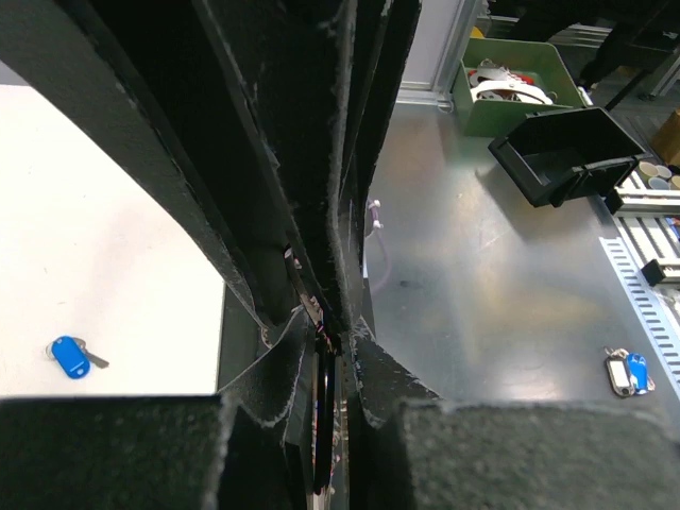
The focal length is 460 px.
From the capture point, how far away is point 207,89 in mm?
78

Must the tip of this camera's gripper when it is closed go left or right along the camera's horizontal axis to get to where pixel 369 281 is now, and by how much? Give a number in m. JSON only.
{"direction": "right", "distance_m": 0.037}

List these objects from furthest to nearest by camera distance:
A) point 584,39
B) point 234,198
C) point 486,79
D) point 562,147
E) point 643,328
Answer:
point 584,39, point 486,79, point 562,147, point 643,328, point 234,198

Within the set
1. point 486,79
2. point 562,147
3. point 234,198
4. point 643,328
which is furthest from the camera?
point 486,79

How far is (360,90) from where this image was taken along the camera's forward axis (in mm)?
86

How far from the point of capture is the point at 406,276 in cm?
55.9

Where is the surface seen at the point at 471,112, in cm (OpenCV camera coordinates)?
(20.0, -21.7, 70.3)

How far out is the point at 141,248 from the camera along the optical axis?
531 millimetres

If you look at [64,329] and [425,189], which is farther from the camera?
[425,189]

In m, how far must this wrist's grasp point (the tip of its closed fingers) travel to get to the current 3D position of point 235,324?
0.367

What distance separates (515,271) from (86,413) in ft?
1.979

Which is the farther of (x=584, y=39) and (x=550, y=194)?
(x=584, y=39)

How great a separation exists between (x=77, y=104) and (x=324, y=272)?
50 mm

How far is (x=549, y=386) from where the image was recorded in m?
0.497

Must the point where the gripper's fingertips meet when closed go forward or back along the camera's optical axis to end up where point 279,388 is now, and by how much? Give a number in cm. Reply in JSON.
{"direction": "back", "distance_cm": 6.8}

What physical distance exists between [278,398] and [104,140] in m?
0.049

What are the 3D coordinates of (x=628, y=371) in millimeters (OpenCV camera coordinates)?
(324, 131, 513)

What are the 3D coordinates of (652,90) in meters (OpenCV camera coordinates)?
(1.623, -0.851, 2.378)

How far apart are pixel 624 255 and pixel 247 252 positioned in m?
0.671

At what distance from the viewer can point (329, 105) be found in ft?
0.203

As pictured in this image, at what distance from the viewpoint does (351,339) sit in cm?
10.9

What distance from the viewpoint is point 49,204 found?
550 millimetres

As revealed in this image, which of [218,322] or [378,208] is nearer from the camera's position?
[218,322]

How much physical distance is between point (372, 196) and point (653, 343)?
39.0cm

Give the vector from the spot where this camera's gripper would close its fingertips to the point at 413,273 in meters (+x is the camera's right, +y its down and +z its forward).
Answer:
(0.092, 0.003, 0.414)

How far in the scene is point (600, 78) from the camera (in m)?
1.885

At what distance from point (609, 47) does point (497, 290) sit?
1.662m
